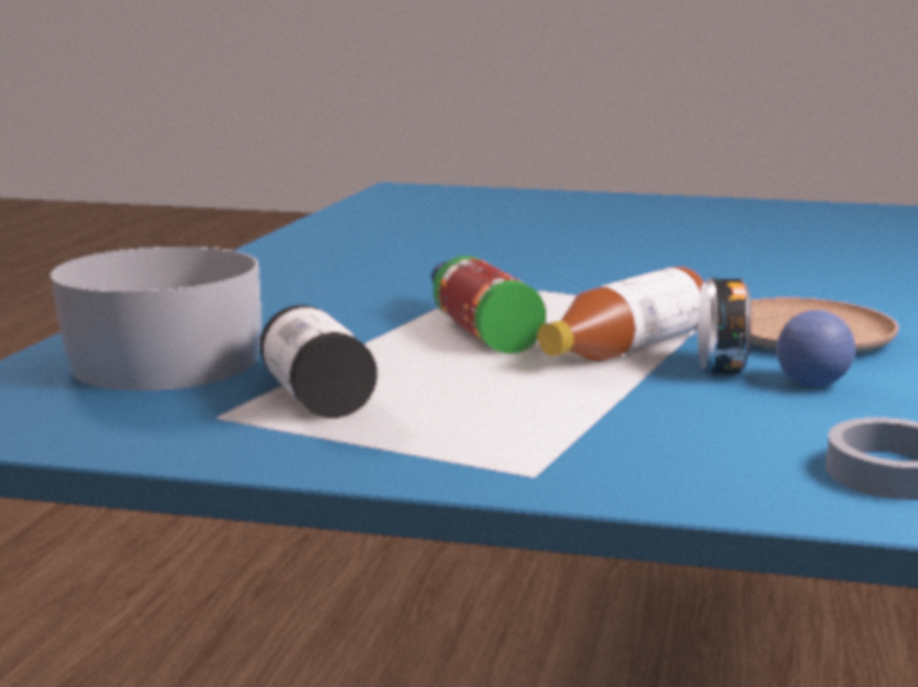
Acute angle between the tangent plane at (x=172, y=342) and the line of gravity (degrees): 3
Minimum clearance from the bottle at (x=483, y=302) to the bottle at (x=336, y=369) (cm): 13
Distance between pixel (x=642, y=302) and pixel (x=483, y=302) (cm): 15
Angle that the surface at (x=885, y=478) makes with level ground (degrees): 90
